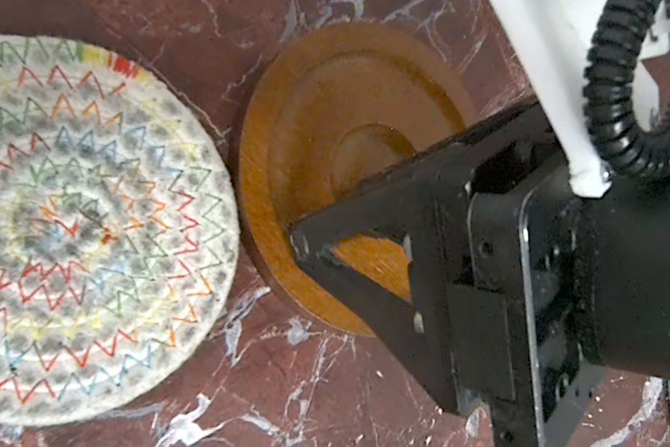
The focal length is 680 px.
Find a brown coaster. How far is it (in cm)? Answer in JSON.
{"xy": [358, 96], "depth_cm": 25.2}
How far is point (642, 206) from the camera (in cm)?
15.5
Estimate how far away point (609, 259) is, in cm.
15.7
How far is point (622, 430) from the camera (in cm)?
33.4
